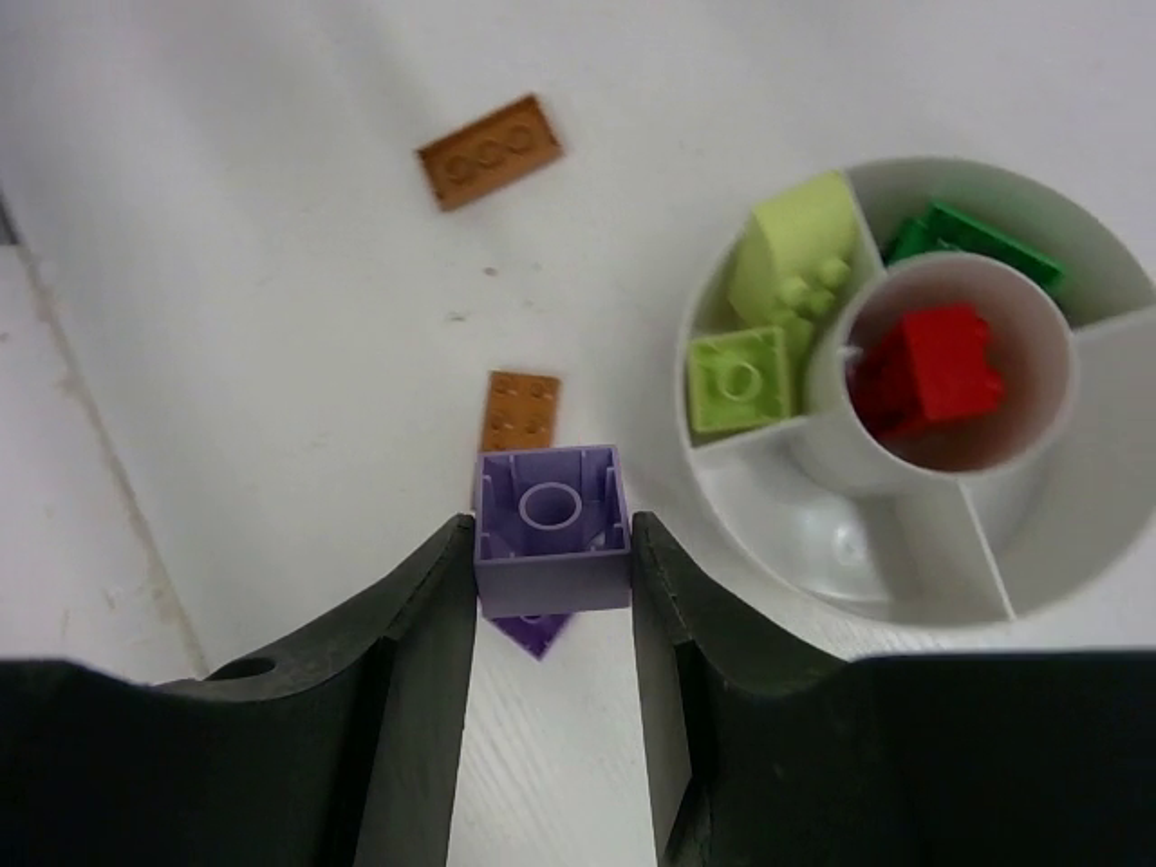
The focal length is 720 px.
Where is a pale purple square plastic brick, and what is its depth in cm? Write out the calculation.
Location: (551, 546)
Edge pixels: (545, 451), (556, 613)
Span in the image = sqrt((556 - 545)^2 + (613 - 451)^2) = 162 px
True span: about 3.5 cm
Depth = focal length * true span / span in the image = 720 * 3.5 / 162 = 15.6 cm
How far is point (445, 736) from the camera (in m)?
0.107
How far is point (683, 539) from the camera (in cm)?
30.9
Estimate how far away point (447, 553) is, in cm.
11.9
